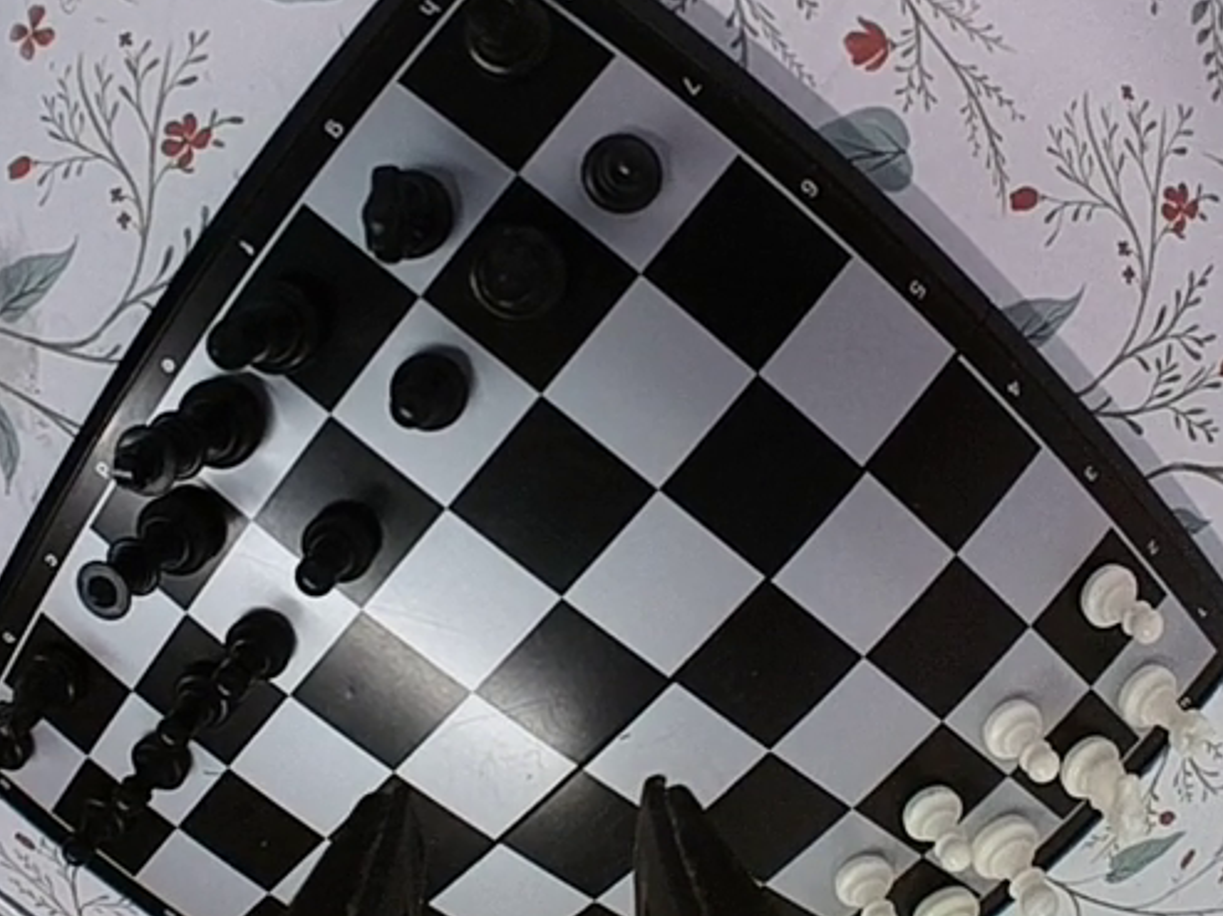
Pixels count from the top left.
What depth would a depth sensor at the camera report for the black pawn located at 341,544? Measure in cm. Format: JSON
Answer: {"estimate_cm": 17}
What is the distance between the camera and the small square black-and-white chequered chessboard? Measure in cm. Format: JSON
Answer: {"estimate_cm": 17}
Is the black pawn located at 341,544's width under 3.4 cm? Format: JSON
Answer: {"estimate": true}
